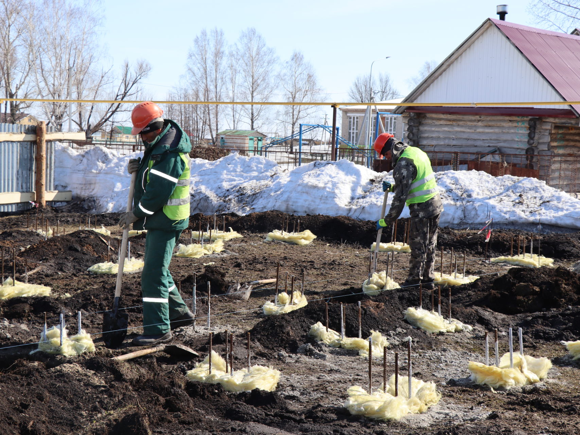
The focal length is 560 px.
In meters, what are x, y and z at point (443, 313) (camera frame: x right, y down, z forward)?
(1.48, 0.92, 5.42)

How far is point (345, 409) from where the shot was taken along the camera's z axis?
3.37 m

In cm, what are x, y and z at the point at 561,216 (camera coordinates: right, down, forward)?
(487, -1, 1015)

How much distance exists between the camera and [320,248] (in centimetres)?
924

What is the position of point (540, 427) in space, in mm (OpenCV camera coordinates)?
(1407, 1181, 3178)

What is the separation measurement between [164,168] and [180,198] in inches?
11.4

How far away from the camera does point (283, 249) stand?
9.05m

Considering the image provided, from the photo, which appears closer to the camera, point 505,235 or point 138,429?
point 138,429

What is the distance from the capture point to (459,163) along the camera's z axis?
17.2m

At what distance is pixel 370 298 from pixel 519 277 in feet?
5.98

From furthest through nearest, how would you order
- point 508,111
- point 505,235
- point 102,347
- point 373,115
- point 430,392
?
point 373,115 > point 508,111 > point 505,235 > point 102,347 > point 430,392

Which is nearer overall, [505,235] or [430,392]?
[430,392]

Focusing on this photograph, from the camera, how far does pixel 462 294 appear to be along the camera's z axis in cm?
612

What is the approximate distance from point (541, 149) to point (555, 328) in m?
12.7

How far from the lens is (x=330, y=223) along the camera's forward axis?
10.3 metres

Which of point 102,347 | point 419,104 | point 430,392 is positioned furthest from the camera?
point 419,104

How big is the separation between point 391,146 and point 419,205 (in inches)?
28.4

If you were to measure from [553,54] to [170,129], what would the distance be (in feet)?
56.3

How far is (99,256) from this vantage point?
7.82m

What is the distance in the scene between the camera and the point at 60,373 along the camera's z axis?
3.44 metres

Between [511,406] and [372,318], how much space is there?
1697 millimetres

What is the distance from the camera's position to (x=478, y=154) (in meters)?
17.2
